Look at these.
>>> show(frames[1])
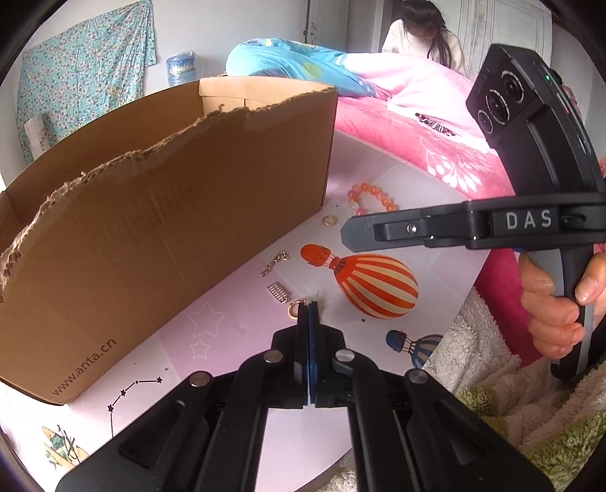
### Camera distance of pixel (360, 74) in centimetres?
approx. 45.7 centimetres

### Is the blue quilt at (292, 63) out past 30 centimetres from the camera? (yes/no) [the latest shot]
yes

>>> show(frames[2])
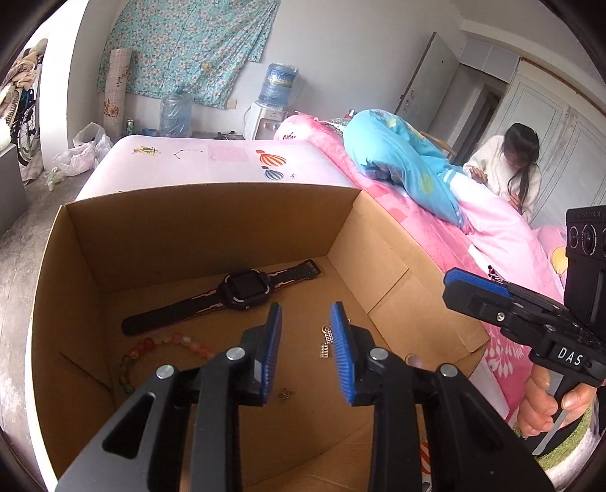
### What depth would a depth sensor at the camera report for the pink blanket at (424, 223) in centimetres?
approx. 43.1 centimetres

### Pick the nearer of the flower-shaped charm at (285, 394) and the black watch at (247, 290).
the flower-shaped charm

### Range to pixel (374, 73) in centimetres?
approx. 160.7 centimetres

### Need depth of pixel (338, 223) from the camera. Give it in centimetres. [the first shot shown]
approx. 19.9 centimetres

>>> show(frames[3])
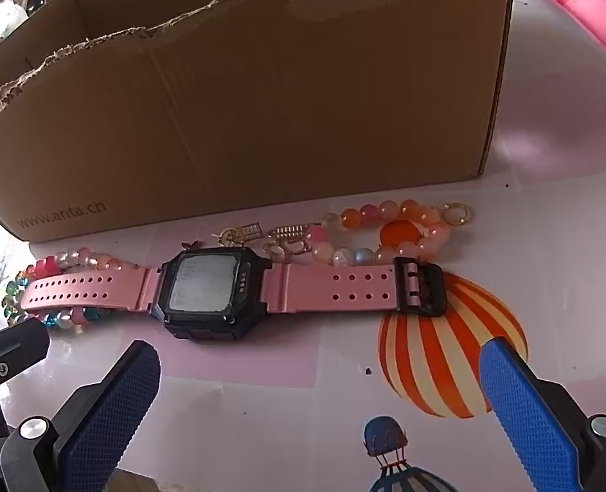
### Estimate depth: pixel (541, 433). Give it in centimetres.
approx. 6.7 centimetres

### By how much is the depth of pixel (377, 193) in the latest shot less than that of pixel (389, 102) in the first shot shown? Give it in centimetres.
27.6 centimetres

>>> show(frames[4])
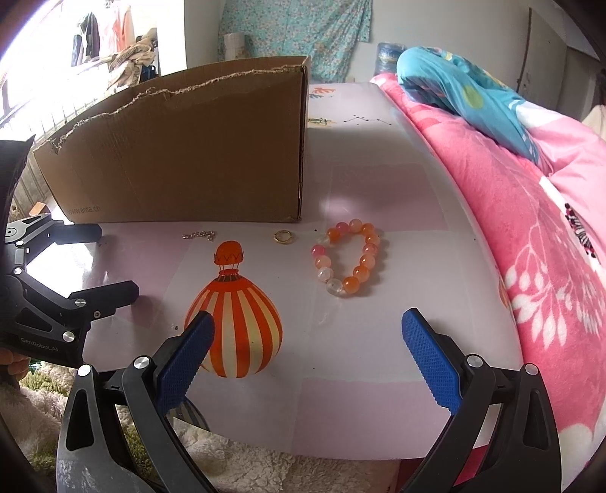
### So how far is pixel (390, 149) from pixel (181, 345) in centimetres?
approx. 25.9 centimetres

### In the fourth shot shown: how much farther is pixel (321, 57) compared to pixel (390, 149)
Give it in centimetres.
approx. 118.7 centimetres

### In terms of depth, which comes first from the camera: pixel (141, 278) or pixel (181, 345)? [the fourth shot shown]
pixel (181, 345)

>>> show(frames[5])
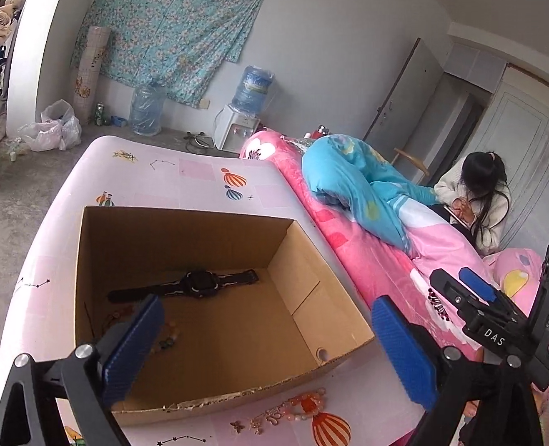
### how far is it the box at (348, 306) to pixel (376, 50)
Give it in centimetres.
approx. 271.7 centimetres

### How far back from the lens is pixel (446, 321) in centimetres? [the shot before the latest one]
approx. 11.7 centimetres

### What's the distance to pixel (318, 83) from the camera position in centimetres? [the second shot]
approx. 160.4 centimetres

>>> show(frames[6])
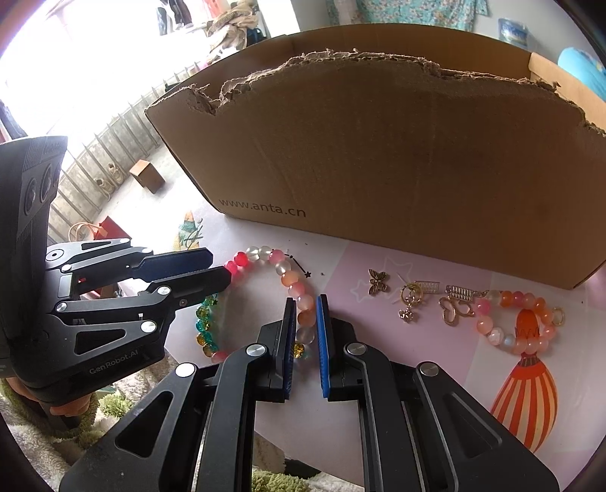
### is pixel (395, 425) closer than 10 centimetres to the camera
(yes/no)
yes

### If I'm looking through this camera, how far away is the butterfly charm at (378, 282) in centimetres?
approx. 16.4 centimetres

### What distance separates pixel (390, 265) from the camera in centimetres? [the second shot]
approx. 23.1 centimetres

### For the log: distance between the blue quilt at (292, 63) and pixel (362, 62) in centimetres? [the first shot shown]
approx. 19.3 centimetres

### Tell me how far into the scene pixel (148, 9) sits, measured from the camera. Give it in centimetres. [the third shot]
approx. 26.4 centimetres

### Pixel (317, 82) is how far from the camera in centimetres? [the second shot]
approx. 159.3 centimetres

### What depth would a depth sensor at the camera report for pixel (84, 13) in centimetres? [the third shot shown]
approx. 26.0 centimetres

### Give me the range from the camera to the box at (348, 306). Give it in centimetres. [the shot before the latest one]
approx. 30.0 centimetres

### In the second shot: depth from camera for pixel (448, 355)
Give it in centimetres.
approx. 17.8 centimetres

